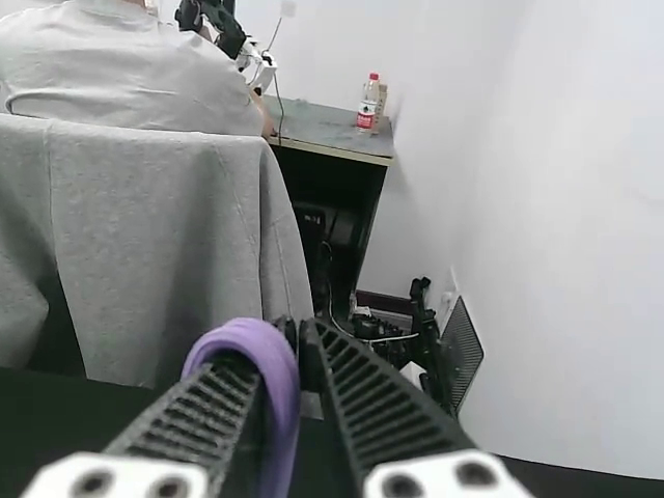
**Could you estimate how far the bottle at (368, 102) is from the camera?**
172.5 centimeters

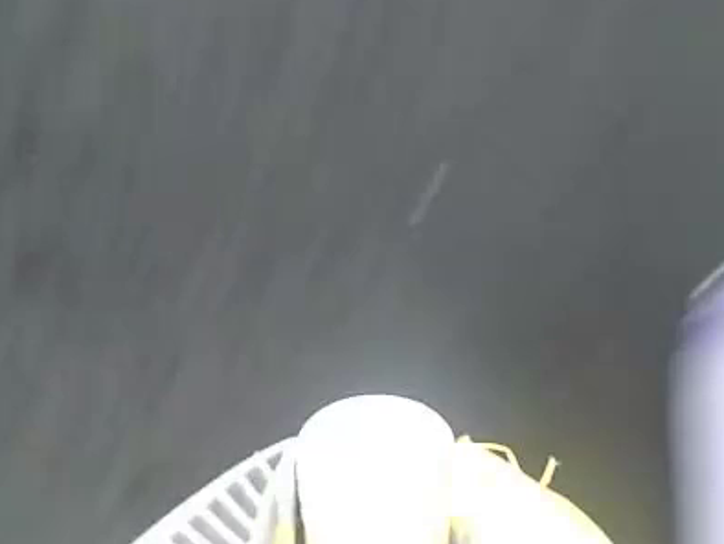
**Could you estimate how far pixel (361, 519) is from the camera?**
11.4 centimeters

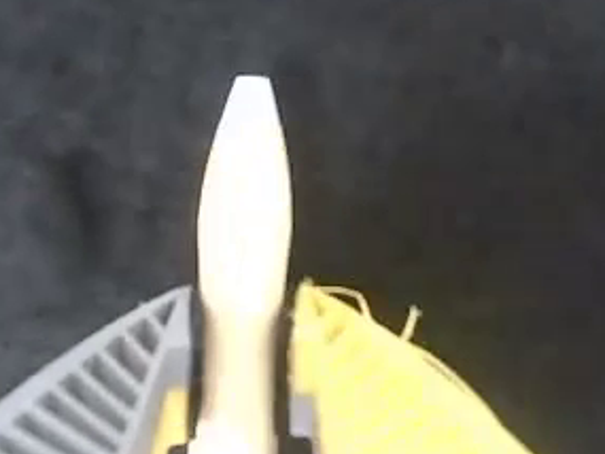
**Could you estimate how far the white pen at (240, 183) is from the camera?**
13.6 centimeters

